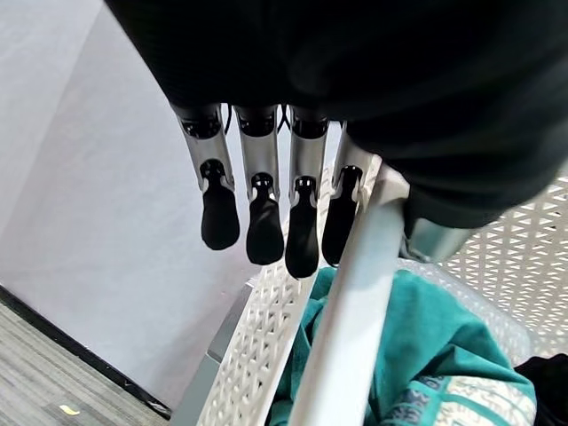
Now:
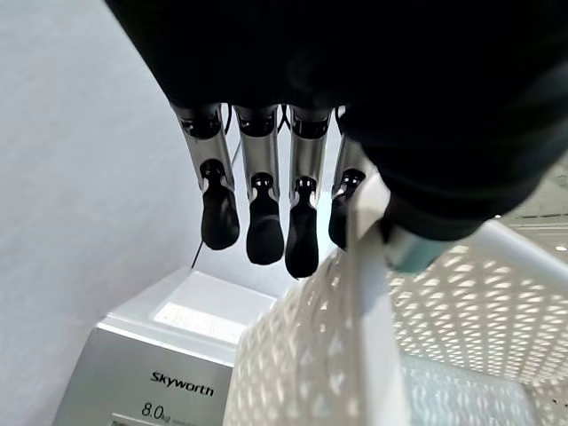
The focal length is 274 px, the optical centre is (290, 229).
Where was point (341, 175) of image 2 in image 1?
on the gripper
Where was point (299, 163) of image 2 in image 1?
on the gripper
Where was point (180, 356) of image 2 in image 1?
hidden
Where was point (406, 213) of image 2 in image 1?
on the gripper
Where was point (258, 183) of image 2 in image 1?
on the gripper
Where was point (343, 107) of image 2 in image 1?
on the gripper
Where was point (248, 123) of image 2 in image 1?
on the gripper
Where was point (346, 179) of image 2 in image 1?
on the gripper
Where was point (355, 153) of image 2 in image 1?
on the gripper
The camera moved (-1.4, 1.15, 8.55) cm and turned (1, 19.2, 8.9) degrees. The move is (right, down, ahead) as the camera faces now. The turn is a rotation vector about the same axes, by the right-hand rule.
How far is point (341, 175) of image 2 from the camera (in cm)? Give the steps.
Same point in image 1: it moves with the camera, so can't triangulate
Depth: about 11.7 cm
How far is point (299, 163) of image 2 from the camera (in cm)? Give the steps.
Same point in image 1: it moves with the camera, so can't triangulate
Depth: about 12.3 cm
